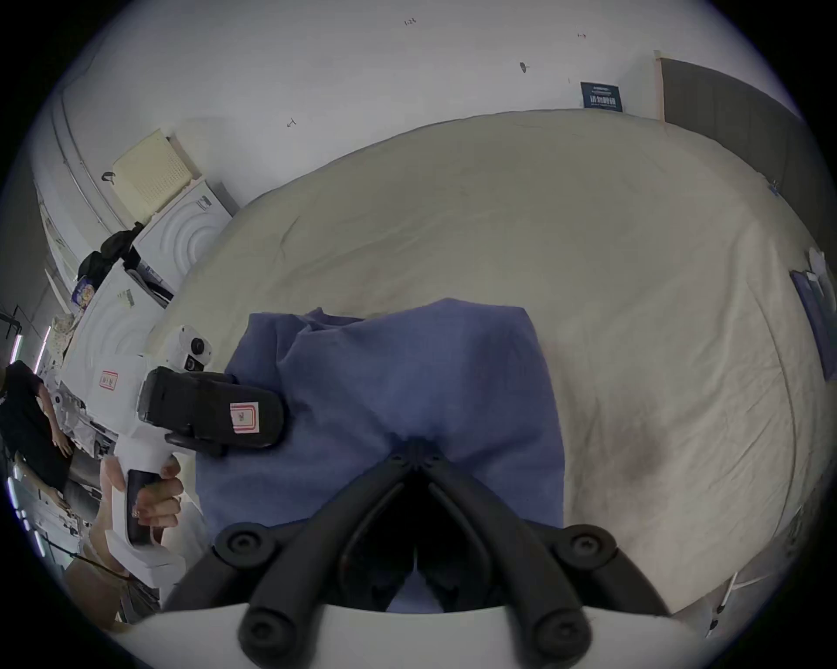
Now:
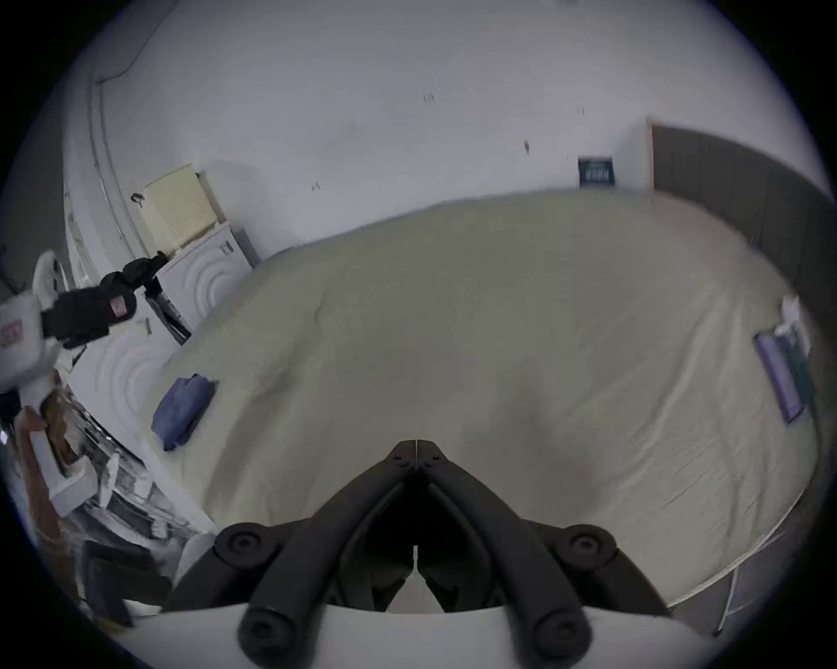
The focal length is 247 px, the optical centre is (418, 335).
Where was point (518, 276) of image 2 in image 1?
[521, 170]
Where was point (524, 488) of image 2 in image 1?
[561, 430]
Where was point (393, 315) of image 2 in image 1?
[369, 219]
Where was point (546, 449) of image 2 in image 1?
[588, 367]
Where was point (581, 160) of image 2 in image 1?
[584, 84]
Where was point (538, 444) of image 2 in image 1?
[576, 359]
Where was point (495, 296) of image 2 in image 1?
[494, 188]
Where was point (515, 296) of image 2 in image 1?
[519, 187]
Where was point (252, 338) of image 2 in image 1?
[222, 278]
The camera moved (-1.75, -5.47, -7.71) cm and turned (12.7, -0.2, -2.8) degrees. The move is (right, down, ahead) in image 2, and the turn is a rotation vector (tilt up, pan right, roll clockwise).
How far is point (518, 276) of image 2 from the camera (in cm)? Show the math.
Same point in image 1: (521, 170)
Lens distortion: too large to triangulate
Estimated depth ≈ 39.3 cm
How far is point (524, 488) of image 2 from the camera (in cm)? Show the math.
Same point in image 1: (561, 430)
Lens distortion: too large to triangulate
Estimated depth ≈ 17.7 cm
